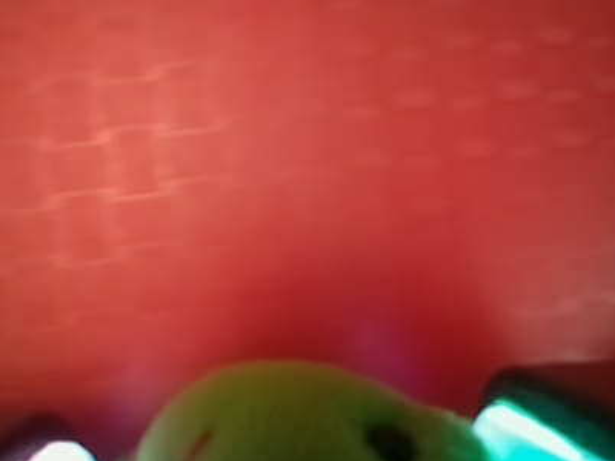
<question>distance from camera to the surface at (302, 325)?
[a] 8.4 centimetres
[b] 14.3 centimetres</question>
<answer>a</answer>
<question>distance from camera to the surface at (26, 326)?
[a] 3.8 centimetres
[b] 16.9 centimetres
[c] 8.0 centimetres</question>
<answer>c</answer>
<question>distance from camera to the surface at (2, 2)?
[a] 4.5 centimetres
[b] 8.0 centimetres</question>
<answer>b</answer>
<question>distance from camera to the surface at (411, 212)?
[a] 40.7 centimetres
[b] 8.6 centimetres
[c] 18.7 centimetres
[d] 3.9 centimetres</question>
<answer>b</answer>
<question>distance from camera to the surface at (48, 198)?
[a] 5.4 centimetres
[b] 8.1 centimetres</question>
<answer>b</answer>
